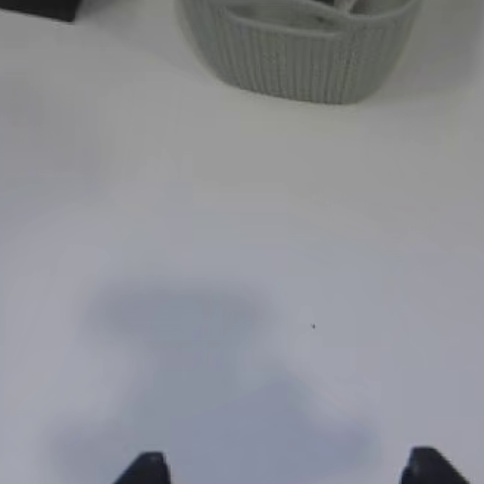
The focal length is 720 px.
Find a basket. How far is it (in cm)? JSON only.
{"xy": [292, 46], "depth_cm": 42.5}
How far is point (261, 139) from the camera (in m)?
0.476
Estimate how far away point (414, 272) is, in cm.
44.3
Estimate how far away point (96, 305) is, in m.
0.433
